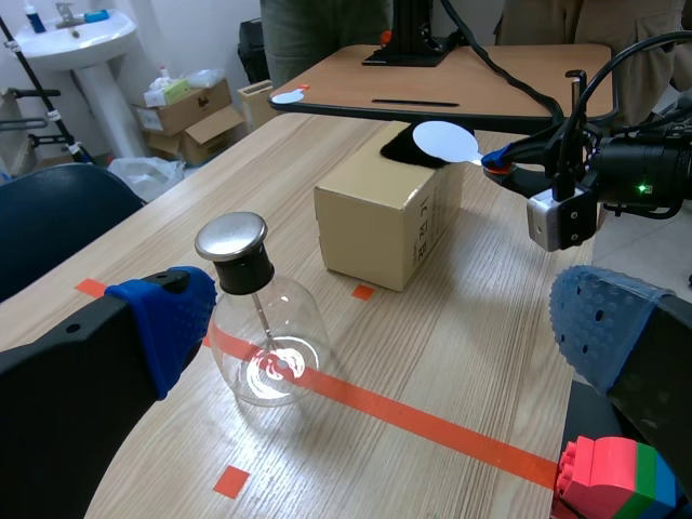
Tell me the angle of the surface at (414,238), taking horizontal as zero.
roughly 88 degrees
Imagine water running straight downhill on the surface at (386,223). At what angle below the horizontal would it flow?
roughly 87 degrees
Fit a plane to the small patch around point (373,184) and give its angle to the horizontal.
roughly 2 degrees
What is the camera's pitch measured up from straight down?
roughly 50 degrees
